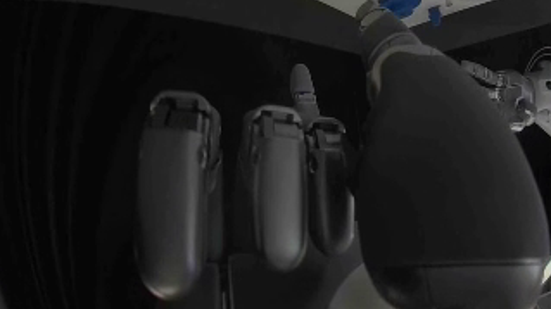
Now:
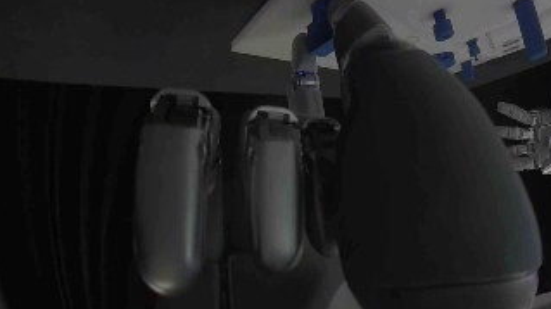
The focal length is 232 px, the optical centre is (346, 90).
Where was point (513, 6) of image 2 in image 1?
out of view
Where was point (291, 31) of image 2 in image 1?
out of view
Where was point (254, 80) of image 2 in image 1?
[216, 0]
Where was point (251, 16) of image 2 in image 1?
out of view
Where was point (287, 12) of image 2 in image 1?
out of view
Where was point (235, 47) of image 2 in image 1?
out of view
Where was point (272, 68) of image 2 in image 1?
out of view
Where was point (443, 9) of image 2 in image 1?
out of view
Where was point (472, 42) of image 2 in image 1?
out of view
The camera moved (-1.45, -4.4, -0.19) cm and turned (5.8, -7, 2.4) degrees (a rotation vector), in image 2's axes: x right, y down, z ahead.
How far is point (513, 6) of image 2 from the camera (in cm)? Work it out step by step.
In image 1: out of view, so can't triangulate
Depth by eye ≈ 14.5 cm
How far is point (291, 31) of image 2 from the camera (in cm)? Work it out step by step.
In image 1: out of view, so can't triangulate
Depth by eye ≈ 16.7 cm
